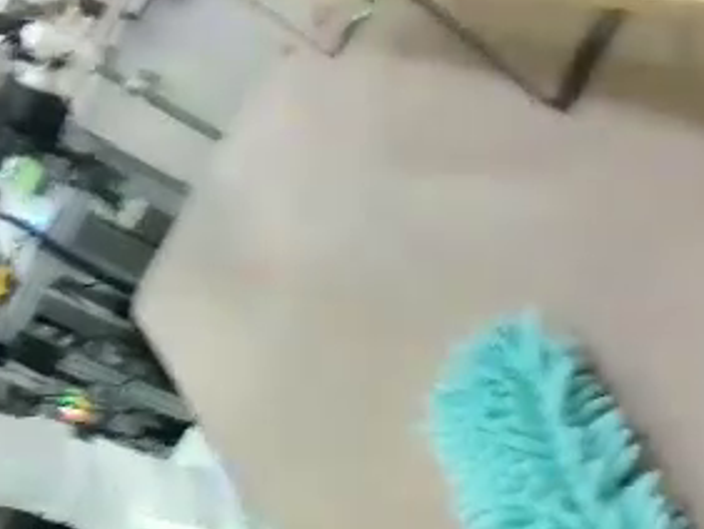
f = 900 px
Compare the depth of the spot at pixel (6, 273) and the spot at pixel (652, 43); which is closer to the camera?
The spot at pixel (652, 43).

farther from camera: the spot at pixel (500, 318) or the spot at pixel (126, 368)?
The spot at pixel (126, 368).

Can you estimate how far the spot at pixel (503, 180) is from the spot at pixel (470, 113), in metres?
0.094 m.

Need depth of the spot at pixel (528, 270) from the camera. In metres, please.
0.603 m.

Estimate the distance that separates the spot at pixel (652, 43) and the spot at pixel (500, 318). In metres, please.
0.221 m.

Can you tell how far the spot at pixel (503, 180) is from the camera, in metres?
0.669 m.

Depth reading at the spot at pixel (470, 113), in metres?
0.738 m.

